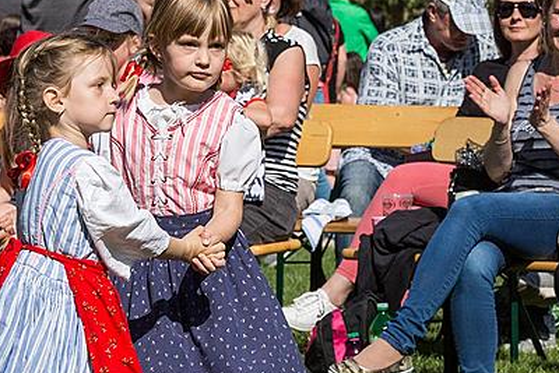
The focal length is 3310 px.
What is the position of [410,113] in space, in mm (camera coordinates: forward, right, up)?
(16617, 654, 364)

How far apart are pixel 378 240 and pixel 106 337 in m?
5.18

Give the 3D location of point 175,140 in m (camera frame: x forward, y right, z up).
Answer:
(9.80, -0.31, 0.14)

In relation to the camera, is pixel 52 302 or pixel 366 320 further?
pixel 366 320

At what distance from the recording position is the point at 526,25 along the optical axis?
1465 cm

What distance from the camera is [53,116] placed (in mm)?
9188

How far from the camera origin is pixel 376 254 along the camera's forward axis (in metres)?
14.2

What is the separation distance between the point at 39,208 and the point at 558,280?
4156 millimetres

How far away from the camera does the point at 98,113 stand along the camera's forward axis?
9.12 meters

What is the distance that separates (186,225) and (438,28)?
755 centimetres

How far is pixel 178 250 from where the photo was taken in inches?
348

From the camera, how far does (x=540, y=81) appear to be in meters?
13.9

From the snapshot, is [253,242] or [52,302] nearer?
[52,302]

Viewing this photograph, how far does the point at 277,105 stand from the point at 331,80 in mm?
11134

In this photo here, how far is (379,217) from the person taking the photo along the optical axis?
14821 millimetres

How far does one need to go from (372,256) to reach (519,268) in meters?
0.86

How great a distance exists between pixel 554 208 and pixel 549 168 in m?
0.36

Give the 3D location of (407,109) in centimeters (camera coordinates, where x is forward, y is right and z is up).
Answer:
(1663, 64, 39)

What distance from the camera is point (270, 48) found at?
14.2m

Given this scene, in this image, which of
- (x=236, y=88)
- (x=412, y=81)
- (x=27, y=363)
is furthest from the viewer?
(x=412, y=81)

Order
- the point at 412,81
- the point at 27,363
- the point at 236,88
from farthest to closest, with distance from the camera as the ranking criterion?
the point at 412,81
the point at 236,88
the point at 27,363

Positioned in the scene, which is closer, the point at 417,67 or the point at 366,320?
the point at 366,320

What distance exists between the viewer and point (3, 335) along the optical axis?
9.08 metres
